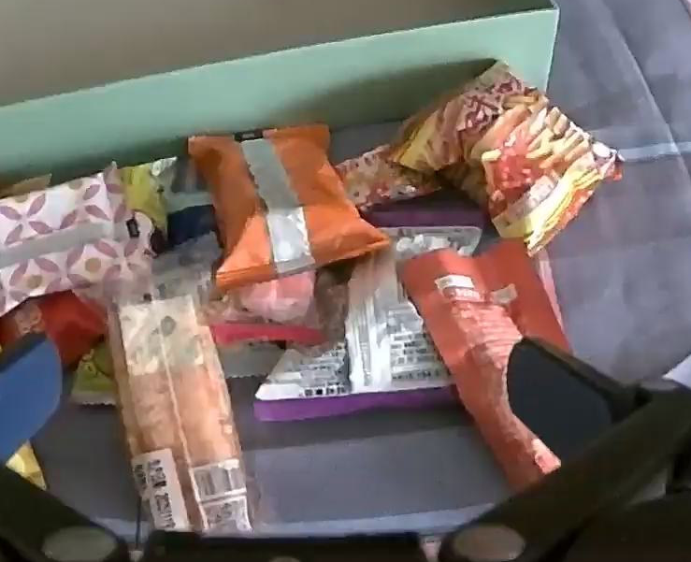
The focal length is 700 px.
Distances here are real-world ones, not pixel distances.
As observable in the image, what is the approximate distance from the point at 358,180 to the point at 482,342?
107mm

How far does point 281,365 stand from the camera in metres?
0.27

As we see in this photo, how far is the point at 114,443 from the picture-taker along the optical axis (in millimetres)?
270

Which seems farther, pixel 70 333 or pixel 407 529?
pixel 70 333

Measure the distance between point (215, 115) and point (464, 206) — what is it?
0.13 metres

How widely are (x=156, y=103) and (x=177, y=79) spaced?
1.8 centimetres

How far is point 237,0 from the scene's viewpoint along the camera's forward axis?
1.356 ft

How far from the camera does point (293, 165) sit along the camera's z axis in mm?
302

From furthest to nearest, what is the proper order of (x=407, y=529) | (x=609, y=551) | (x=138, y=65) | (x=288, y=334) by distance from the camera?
1. (x=138, y=65)
2. (x=288, y=334)
3. (x=407, y=529)
4. (x=609, y=551)

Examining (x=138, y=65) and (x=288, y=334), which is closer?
(x=288, y=334)

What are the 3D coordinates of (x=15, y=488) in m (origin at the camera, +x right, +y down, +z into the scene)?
(-0.033, 0.023, 0.064)

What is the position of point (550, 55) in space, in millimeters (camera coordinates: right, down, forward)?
(108, -113, 337)

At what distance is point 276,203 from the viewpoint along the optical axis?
275 mm

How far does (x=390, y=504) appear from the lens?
0.826 ft

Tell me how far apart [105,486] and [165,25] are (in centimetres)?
28.3

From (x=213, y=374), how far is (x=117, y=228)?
0.09 m

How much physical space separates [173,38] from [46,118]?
0.12 meters

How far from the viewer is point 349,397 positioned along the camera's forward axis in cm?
26.4

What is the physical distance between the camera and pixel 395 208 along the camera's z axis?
32.1cm

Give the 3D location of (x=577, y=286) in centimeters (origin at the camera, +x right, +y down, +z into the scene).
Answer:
(10.3, 0.5, 29.7)

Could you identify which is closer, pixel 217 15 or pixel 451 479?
pixel 451 479

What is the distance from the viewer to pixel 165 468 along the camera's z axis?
0.23 metres

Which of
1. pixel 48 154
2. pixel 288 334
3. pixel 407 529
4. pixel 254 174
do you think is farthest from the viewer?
pixel 48 154
